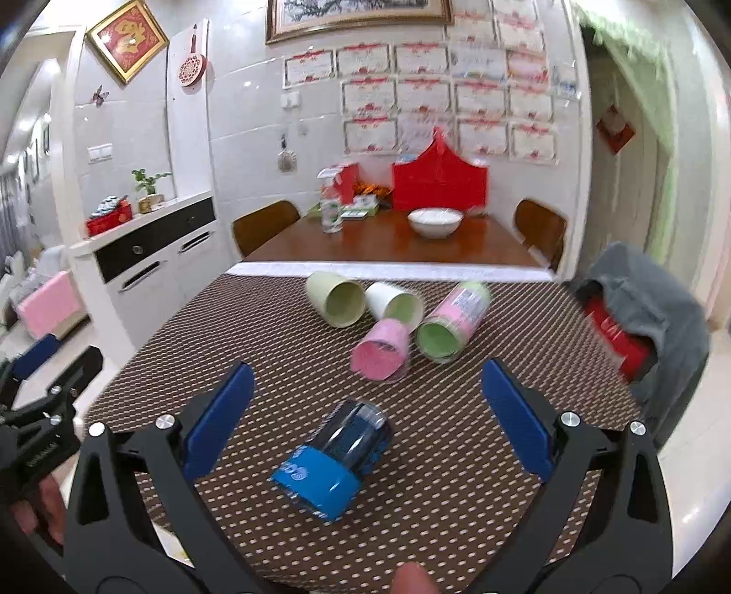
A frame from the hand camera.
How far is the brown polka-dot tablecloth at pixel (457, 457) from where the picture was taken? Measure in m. Roughly 0.244 meters.
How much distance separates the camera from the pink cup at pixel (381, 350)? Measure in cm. The pink cup at pixel (381, 350) sits about 35.7 centimeters away.
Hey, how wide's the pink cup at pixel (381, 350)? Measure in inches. Best guess: 2.6 inches.
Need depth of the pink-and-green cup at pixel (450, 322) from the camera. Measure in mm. Approximately 353 millimeters.
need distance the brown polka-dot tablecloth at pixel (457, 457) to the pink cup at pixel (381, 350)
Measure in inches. Estimated: 6.6 inches.
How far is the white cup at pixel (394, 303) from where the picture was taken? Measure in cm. Around 41.8 centimeters.
